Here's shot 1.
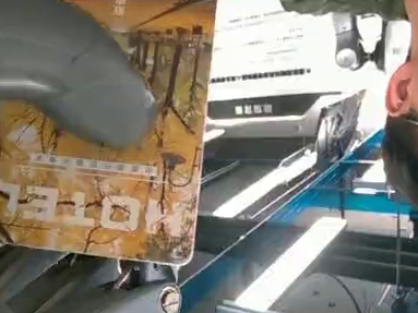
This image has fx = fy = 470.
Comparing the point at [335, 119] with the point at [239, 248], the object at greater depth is the point at [335, 119].
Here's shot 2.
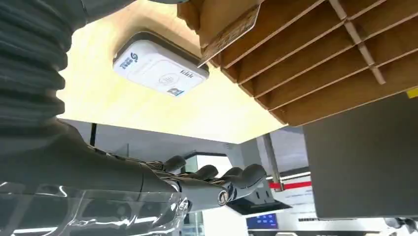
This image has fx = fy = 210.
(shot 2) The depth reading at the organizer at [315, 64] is 18 cm.
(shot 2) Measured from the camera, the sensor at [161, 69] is 29 cm away.
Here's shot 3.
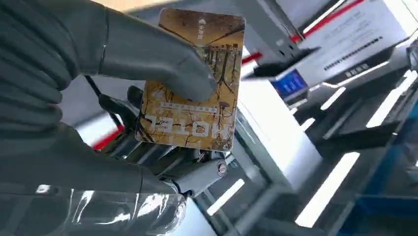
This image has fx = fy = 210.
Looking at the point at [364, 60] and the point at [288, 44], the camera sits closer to the point at [288, 44].
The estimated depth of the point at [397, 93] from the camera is 384 cm.
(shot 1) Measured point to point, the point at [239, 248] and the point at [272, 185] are 128 cm apart.
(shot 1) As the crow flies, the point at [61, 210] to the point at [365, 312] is 337 cm.
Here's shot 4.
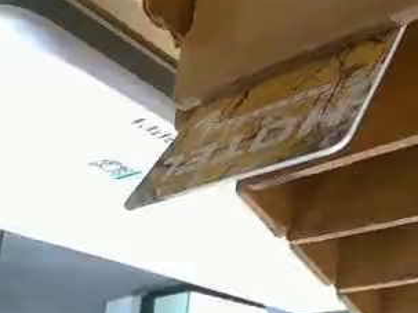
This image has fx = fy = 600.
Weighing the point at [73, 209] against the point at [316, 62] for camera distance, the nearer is the point at [316, 62].
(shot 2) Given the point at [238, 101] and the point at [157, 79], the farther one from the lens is the point at [238, 101].
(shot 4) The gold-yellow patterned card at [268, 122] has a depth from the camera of 11 cm.
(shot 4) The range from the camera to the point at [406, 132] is 13 cm.
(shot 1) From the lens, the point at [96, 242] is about 11 cm away.
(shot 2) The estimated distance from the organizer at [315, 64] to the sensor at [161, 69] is 20 cm.
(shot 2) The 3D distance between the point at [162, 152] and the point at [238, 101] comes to 343 cm.
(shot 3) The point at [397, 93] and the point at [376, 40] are 256 cm apart.
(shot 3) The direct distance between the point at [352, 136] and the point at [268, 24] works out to 331 cm.
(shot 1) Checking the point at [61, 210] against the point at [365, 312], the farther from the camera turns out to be the point at [365, 312].
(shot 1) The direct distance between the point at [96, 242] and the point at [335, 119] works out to 527 cm.
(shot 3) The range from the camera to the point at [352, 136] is 374 cm.
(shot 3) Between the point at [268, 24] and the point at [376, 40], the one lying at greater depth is the point at [376, 40].
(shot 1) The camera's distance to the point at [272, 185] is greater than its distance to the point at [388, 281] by 145 cm.
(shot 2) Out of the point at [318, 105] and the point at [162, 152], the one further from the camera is the point at [162, 152].
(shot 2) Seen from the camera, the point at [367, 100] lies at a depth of 19 cm.
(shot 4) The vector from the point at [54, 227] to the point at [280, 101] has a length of 43 cm.
